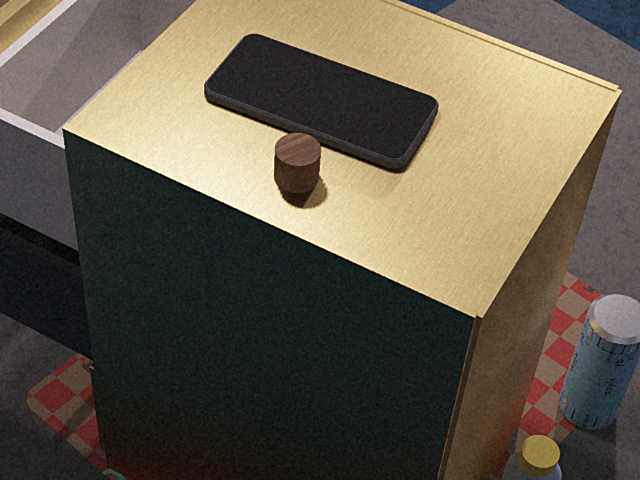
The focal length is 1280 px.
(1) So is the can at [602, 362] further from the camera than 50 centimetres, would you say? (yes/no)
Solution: yes
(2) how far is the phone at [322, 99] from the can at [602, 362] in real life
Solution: 39.5 centimetres
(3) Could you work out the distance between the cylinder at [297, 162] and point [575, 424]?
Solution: 50.2 centimetres
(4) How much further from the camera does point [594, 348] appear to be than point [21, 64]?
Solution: 16.8 centimetres
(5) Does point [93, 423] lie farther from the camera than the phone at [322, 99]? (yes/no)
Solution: yes
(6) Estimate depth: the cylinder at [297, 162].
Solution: 75.2 centimetres
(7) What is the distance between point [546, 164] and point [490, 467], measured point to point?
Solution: 36.7 centimetres
